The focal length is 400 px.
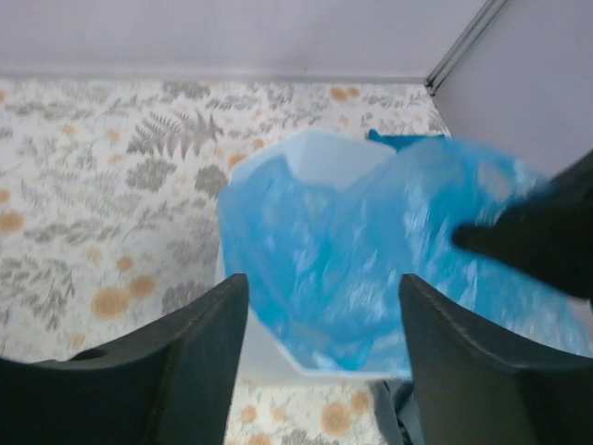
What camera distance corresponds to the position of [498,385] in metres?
0.059

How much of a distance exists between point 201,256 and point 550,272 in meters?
0.456

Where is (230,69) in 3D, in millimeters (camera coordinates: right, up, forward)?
(-120, 282, 748)

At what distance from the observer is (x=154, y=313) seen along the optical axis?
0.519m

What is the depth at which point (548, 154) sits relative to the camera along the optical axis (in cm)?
75.3

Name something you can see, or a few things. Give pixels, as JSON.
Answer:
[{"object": "bag", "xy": [354, 250]}, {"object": "bin", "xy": [266, 357]}]

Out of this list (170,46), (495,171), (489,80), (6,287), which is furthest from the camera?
(489,80)

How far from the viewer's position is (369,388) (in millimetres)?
553

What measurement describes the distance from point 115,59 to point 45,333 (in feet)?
1.405

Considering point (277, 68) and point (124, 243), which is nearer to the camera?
point (124, 243)

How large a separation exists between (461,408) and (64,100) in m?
0.700

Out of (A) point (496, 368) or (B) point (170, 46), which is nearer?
(A) point (496, 368)

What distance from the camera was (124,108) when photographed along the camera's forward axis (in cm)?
65.0

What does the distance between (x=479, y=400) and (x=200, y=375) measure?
6.0 centimetres

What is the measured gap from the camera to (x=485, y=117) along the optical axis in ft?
2.853

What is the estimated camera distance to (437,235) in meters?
0.225

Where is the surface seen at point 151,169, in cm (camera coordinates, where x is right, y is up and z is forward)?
(-21.4, 7.9, 61.3)

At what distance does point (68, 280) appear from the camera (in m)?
0.509
